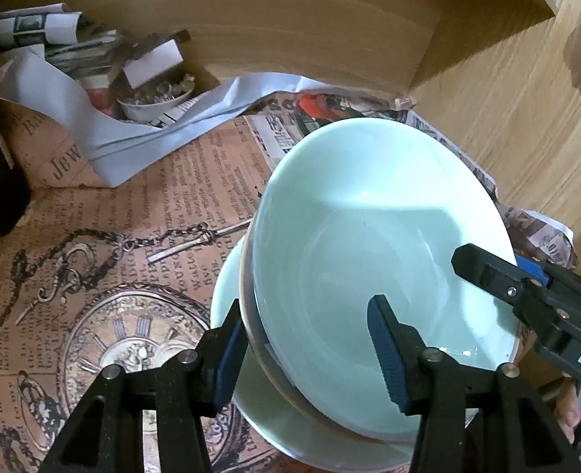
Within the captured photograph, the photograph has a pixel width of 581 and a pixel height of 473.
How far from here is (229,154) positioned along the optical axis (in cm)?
28.2

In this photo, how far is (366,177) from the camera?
0.468ft

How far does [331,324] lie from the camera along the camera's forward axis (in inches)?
4.98

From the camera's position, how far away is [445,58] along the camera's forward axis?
1.134 feet

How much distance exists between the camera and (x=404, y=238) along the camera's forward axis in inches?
6.03

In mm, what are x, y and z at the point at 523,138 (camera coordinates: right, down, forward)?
(320, -135, 258)

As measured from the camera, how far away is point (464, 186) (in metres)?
0.13

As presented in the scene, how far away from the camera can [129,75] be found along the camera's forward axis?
236 mm

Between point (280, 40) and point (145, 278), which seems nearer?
point (145, 278)

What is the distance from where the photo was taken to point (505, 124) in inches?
10.98

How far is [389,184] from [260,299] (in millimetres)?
103

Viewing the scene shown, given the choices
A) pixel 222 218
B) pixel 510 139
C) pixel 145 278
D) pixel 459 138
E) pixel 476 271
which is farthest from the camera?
pixel 459 138

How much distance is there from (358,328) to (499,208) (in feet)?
1.07

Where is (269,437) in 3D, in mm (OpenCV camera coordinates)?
(-12, 94, 102)

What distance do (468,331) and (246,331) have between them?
121 millimetres

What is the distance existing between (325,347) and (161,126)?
281 mm

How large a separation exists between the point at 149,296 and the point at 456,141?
18.47 inches

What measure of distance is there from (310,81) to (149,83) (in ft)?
0.82

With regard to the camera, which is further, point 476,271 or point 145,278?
point 145,278

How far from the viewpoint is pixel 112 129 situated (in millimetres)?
239

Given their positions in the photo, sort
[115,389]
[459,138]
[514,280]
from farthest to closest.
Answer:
[459,138], [514,280], [115,389]

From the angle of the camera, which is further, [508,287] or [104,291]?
[104,291]

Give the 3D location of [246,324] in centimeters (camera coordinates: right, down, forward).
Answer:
(-1.6, 3.1, 9.2)
